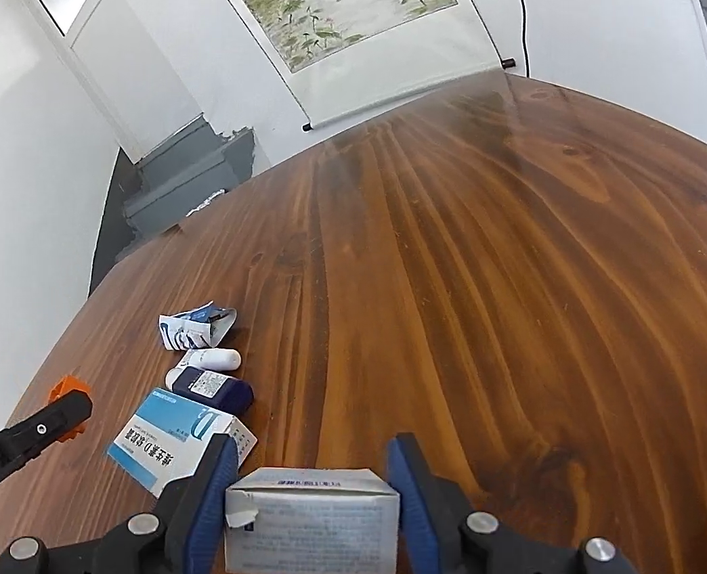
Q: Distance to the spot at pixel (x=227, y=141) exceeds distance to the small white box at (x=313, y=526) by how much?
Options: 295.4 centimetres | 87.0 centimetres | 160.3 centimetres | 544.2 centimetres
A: 160.3 centimetres
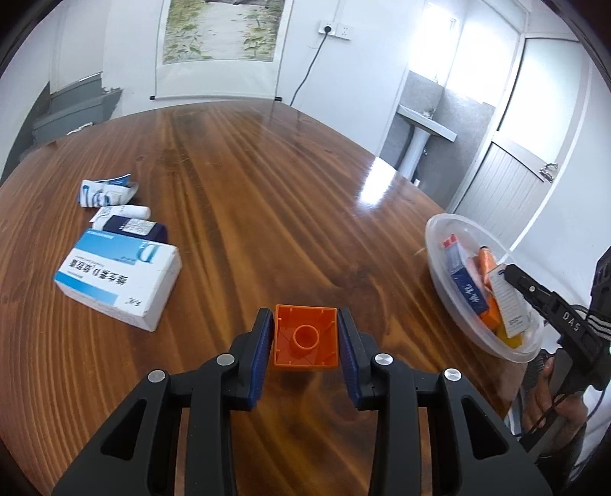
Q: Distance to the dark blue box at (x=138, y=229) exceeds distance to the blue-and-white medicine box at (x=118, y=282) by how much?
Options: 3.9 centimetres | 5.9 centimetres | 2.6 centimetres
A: 3.9 centimetres
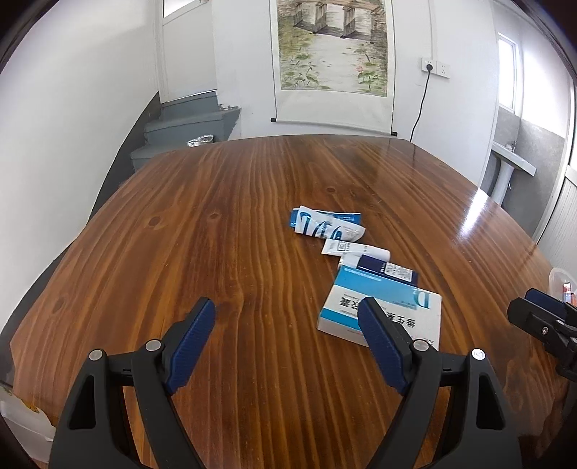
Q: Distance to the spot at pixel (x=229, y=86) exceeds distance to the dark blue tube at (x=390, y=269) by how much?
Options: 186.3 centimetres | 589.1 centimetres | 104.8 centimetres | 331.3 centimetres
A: 104.8 centimetres
